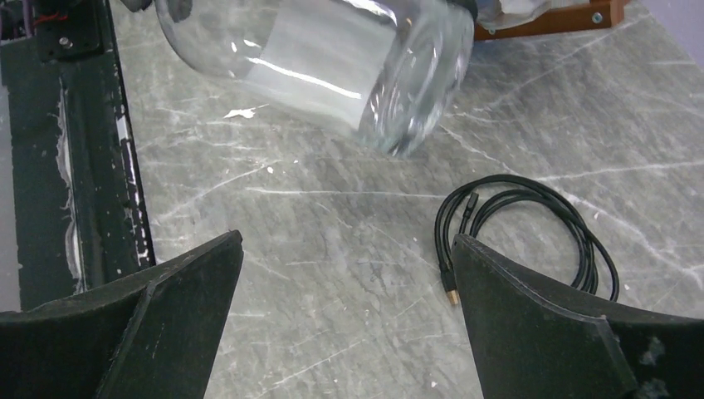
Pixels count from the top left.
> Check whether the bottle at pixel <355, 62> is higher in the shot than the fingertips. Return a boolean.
True.
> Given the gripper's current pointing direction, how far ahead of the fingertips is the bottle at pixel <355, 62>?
3.7 inches.
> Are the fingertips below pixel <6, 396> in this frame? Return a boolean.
False.
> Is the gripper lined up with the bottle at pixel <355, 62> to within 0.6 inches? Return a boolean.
False
